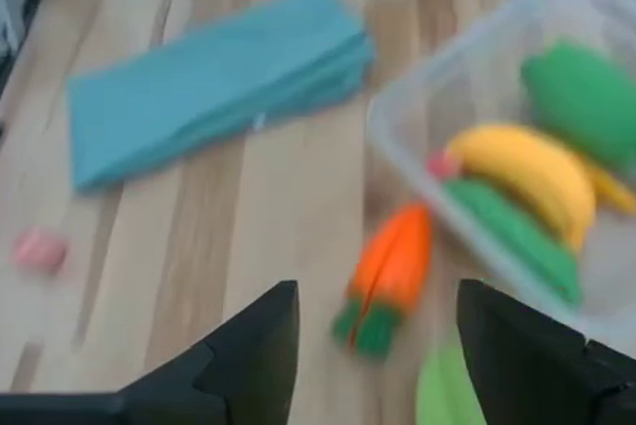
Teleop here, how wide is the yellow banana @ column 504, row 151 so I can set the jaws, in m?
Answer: I'd estimate 0.039 m.
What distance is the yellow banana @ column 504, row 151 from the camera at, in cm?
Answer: The depth is 27.2 cm.
